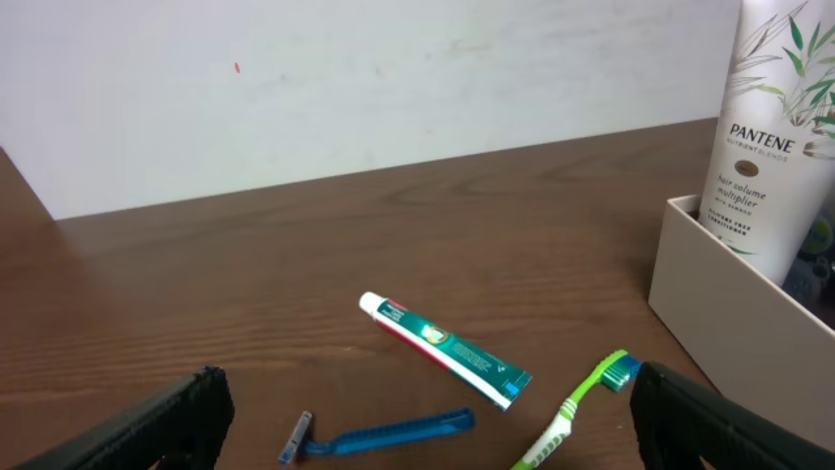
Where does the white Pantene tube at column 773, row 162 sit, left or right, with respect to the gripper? right
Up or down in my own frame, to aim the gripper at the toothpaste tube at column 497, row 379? down
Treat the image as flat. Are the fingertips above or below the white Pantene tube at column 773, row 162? below
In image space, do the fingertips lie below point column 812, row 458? no
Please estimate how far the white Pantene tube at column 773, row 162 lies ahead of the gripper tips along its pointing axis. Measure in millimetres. 133 mm
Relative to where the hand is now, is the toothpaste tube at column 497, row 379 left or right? right
